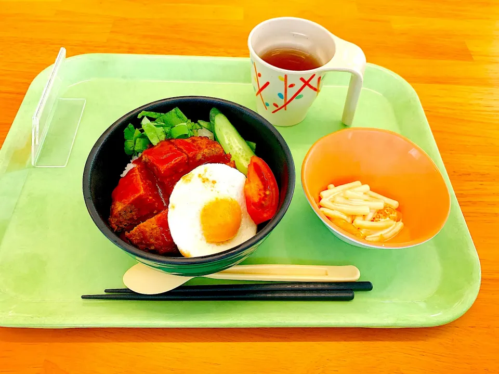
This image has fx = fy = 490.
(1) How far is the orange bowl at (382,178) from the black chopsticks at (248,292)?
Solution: That's roughly 16.8 centimeters.
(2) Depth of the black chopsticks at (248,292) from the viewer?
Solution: Depth: 37.8 centimeters.
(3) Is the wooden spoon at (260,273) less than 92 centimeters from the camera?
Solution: Yes.
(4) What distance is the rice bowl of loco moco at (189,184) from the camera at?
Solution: I'd estimate 38.0 centimeters.
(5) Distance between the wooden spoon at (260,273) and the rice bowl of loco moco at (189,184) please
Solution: My estimate is 9.1 centimeters.
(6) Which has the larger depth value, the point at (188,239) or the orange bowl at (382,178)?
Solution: My answer is the orange bowl at (382,178).
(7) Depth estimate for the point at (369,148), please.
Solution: It's roughly 44.7 centimeters from the lens.
